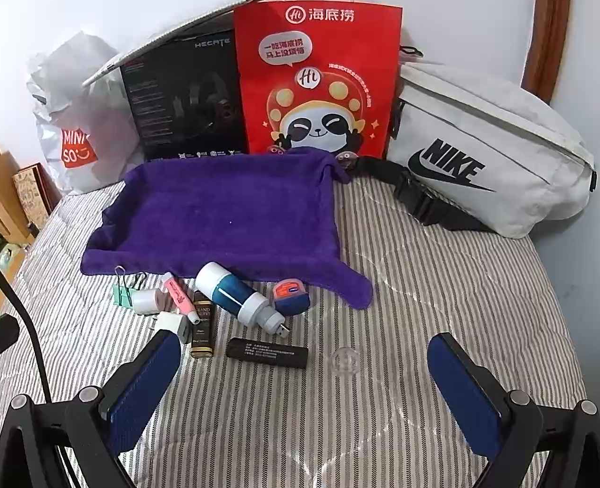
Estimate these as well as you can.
lens-to-surface at (249, 328) distance:
29.3 cm
lens-to-surface at (523, 165) distance:
28.4 cm
range the surface at (256, 45) to the surface at (516, 229):
46.4 cm
excess range of the surface at (108, 192) relative to the surface at (516, 229):
12.7 cm
depth to the surface at (256, 45):
33.3 cm
